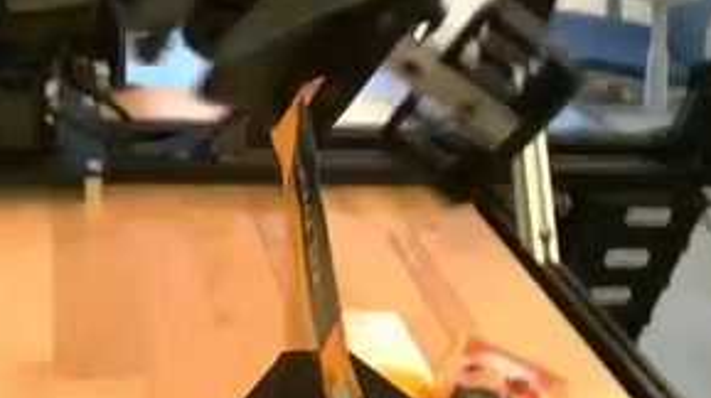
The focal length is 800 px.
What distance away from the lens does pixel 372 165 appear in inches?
25.13

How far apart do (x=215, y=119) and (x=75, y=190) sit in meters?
0.134

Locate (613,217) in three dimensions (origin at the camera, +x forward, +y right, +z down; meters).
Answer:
(0.722, 0.217, 0.017)

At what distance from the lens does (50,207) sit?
525mm

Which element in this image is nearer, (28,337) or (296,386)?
(296,386)

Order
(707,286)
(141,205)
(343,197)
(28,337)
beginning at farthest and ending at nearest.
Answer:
(707,286), (343,197), (141,205), (28,337)

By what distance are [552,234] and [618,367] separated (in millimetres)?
122

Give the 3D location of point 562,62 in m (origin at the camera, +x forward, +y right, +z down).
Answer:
(0.232, 0.055, -0.037)

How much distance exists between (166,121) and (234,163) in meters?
0.071

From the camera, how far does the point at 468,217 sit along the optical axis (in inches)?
24.94

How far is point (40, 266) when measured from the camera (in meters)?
0.470

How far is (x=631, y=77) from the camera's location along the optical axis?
2.276 meters

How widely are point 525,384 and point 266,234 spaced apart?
19.9 centimetres

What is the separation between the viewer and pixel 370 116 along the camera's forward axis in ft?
2.301

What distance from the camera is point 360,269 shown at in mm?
541

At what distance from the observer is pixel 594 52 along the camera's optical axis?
230.4 cm

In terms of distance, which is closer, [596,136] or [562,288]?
[562,288]
